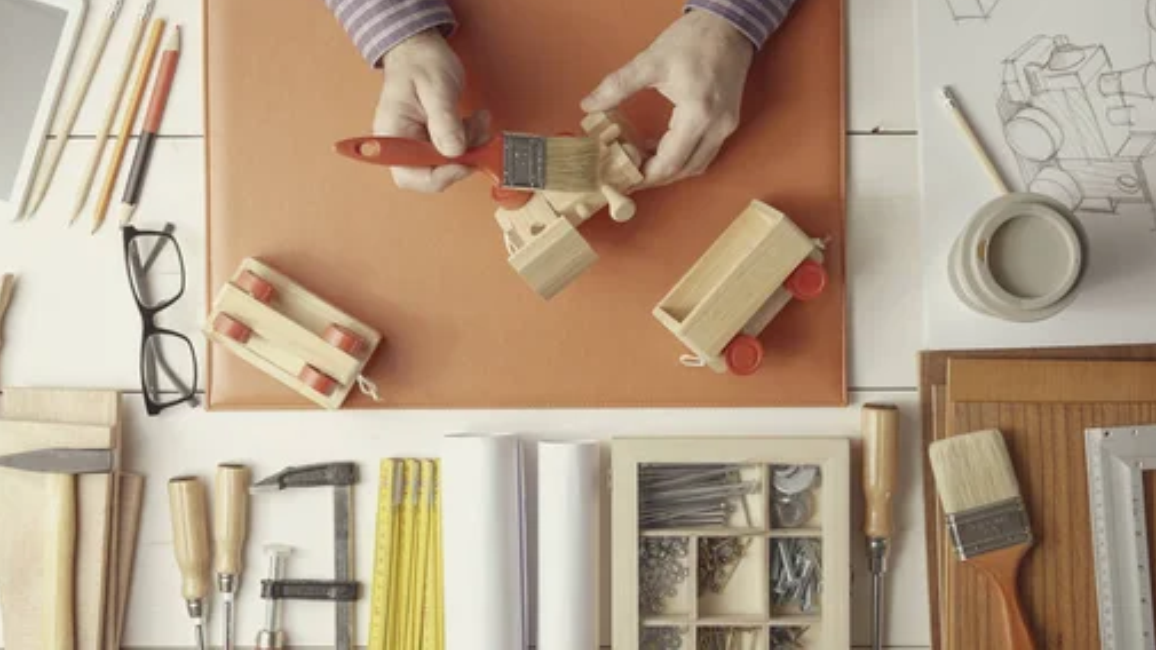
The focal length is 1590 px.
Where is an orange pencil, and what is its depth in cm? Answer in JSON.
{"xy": [127, 124], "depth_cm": 125.9}
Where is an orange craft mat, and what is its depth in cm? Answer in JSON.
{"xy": [461, 234], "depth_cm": 124.9}
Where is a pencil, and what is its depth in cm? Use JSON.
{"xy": [111, 111], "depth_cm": 126.1}
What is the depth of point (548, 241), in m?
1.178
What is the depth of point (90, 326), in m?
1.270
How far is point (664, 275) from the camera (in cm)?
124.9
